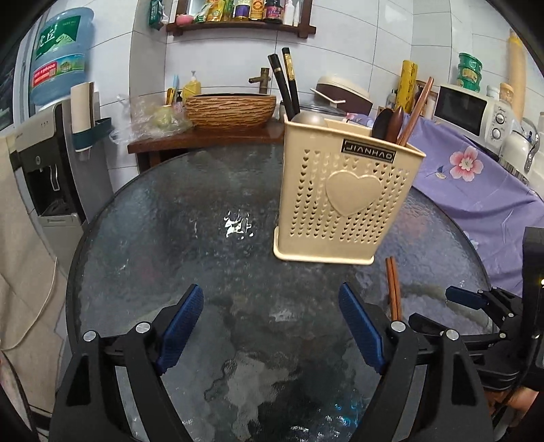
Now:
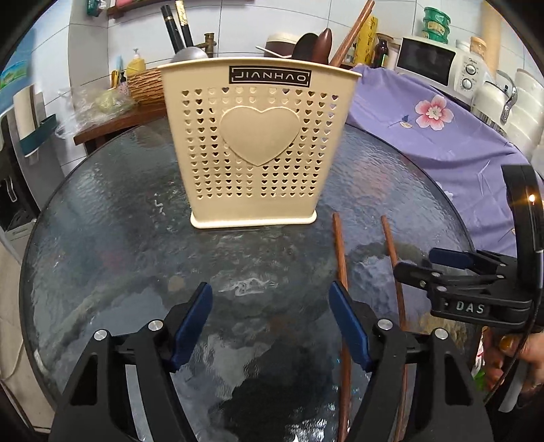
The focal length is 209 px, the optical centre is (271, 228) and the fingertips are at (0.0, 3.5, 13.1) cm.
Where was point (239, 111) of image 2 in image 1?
[343, 174]
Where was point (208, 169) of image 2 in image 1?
[306, 213]
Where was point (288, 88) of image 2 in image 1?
[379, 163]
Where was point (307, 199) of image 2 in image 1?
[371, 245]
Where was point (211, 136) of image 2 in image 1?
[318, 188]
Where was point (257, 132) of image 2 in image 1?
[351, 192]
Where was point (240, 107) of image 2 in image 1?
[344, 171]
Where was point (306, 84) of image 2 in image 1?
[391, 161]
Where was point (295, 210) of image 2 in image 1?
[360, 253]
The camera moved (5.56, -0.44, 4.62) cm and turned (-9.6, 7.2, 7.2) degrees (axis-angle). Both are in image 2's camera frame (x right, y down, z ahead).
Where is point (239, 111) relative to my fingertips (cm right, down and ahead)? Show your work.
Same point in image 1: (343, 174)
Lens distortion: too large to triangulate
Depth by eye ≈ 12.3 cm
Right of the camera ≈ -2.2 cm
Down from the camera ≈ -7.9 cm
Offset = (right, down, depth) - fingertips = (-2.2, -7.9, 12.3) - (0.0, 3.5, 13.1) = (-2.2, -11.4, -0.8) cm
Between the fingers? no
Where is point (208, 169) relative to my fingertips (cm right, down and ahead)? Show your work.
Same point in image 1: (306, 213)
Lens distortion: small
With the camera's turn undone = (306, 213) rotated by (9.6, -7.2, -7.2) degrees = (276, 175)
Disparity in x = 276 - 208 = 68 px
Pixels from centre = 276 - 271 = 5 px
Depth = (focal length × move right - pixels from centre × move ahead) / disparity = (209 × 5.56 - 5 × 4.62) / 68 = (1162.04 - 23.1) / 68 = 1138.94 / 68 = 16.7 cm
Right of the camera ≈ -5.4 cm
Down from the camera ≈ -5.1 cm
Offset = (right, down, depth) - fingertips = (-5.4, -5.1, 16.7) - (0.0, 3.5, 13.1) = (-5.4, -8.6, 3.6) cm
Between the fingers? no
